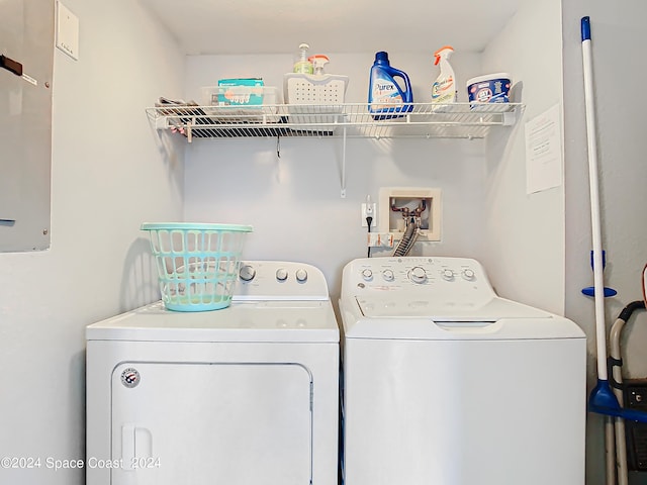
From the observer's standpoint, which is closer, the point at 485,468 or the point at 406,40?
the point at 485,468

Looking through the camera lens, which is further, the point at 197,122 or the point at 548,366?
the point at 197,122

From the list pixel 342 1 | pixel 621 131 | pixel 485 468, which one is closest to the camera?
pixel 485 468

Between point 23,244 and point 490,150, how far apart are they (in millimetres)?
1825

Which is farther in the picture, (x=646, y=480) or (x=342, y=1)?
(x=342, y=1)

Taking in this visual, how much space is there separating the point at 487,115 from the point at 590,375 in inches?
42.3

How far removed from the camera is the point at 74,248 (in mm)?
1074

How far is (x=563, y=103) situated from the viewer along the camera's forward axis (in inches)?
47.6

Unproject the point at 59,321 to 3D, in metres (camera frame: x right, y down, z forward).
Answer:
(-0.73, 0.22, 1.02)

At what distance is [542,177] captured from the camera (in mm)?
1315

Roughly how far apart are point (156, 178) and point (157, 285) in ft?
1.51

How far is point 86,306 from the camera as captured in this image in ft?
3.69

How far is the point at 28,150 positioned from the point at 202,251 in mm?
550

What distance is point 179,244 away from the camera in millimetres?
1713

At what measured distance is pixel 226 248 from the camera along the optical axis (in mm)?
1580

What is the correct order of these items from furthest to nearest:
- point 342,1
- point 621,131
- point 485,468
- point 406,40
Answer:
point 406,40 > point 342,1 > point 621,131 > point 485,468

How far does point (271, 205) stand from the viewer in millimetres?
1876

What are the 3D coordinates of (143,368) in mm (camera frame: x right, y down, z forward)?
(-508, 354, 1034)

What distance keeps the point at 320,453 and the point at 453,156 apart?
1474 millimetres

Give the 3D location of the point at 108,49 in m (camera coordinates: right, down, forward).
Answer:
(-0.72, -0.65, 1.24)

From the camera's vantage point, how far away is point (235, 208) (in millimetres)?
1885

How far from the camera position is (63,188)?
103cm

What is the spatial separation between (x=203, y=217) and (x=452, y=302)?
126 cm
